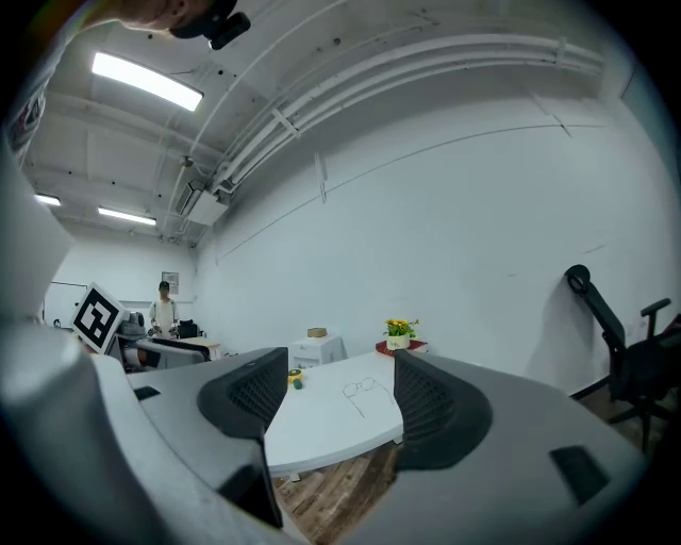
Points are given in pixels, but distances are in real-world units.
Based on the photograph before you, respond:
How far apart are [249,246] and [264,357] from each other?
8.205 feet

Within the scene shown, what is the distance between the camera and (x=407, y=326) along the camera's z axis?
0.830 meters

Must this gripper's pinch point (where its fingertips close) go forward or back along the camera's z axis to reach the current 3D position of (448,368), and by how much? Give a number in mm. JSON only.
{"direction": "back", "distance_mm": 51}

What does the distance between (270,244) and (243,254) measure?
707 mm

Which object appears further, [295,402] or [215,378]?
[295,402]

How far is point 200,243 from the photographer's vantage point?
3.650 meters

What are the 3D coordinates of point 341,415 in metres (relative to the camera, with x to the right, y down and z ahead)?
(0.003, 0.456, 0.407)

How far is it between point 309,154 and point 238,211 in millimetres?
1656

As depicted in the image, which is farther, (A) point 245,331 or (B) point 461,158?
(A) point 245,331

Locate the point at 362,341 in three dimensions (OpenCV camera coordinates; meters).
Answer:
(0.176, 0.555, 1.208)

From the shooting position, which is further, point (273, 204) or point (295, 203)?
point (273, 204)

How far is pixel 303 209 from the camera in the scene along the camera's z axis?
1678 mm

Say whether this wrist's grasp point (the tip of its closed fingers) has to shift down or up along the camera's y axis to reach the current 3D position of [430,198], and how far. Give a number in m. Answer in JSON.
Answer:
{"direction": "up", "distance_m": 0.598}

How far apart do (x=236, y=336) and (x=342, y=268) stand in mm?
2114

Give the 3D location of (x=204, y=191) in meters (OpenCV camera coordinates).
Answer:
(-2.105, -1.250, 1.907)

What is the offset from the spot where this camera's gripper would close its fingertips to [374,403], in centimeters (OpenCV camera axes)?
(12.0, 39.1, 33.5)

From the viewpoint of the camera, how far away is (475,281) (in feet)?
2.834

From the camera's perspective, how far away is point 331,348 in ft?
3.787

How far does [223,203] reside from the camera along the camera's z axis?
2.308m

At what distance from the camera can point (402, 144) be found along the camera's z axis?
118.6 centimetres

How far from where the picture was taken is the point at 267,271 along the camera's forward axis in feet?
6.184

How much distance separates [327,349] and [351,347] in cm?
24.4

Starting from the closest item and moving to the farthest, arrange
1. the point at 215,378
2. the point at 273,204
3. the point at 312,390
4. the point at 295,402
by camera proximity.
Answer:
the point at 215,378 < the point at 295,402 < the point at 312,390 < the point at 273,204

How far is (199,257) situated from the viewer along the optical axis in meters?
3.571

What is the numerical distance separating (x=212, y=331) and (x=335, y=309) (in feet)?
10.332

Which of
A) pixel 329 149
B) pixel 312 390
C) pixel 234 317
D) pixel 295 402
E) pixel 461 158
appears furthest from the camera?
pixel 234 317

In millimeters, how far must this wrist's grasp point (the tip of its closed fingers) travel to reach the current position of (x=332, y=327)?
1325
